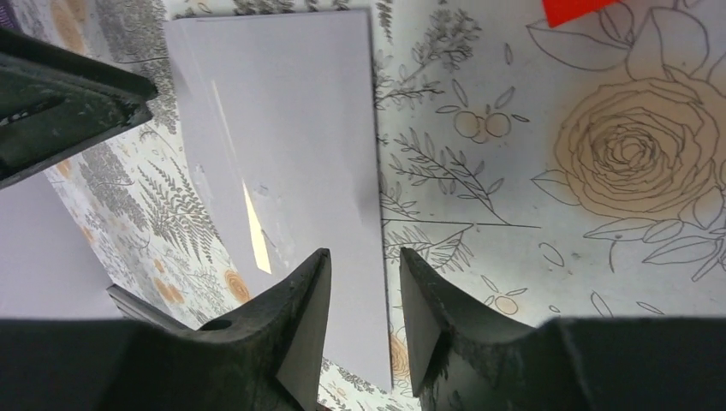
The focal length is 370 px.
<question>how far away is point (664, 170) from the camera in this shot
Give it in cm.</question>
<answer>Relative to the camera, point (664, 170) sits at a depth of 9.9 cm.</answer>
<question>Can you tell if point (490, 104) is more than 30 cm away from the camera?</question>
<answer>no</answer>
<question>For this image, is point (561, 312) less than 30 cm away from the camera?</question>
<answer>yes</answer>
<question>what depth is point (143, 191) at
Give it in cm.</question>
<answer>From the viewpoint of this photo, point (143, 191) is 34.2 cm away.</answer>
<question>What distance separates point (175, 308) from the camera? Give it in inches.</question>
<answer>Point (175, 308) is at a depth of 18.6 in.</answer>
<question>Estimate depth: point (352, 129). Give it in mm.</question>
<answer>The distance from the camera to point (352, 129) is 156 mm.</answer>
